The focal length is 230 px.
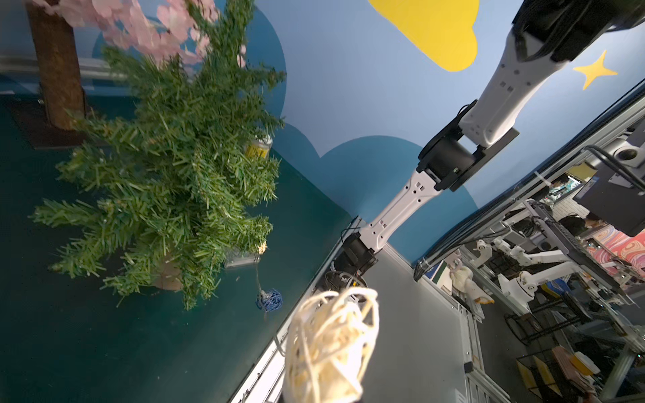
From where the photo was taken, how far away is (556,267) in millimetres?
1063

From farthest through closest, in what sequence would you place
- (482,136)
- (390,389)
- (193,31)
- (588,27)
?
(390,389), (482,136), (193,31), (588,27)

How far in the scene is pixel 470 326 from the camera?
0.836 meters

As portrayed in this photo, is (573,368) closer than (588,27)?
No

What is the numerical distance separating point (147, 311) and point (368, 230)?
447 mm

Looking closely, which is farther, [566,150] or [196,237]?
[566,150]

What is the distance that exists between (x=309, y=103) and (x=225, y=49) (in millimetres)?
640

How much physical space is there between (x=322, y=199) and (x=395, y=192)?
0.877ft

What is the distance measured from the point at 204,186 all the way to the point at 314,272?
1.374 ft

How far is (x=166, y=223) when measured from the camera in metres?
0.244

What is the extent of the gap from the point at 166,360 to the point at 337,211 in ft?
2.058

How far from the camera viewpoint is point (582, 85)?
53.4cm

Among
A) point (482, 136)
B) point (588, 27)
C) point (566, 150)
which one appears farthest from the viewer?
point (566, 150)

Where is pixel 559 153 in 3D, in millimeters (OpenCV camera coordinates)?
(637, -159, 596)

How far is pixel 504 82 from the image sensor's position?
0.986 ft

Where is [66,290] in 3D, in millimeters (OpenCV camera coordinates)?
(-358, 96, 319)

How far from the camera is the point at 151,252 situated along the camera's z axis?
27.7cm

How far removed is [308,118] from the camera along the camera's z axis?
32.57 inches

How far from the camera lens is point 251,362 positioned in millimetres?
388

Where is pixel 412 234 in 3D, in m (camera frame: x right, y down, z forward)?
(0.361, 0.061, 0.864)

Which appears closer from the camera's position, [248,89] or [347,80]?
[248,89]

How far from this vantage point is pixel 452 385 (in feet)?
1.993

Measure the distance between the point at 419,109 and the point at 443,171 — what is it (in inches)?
13.68
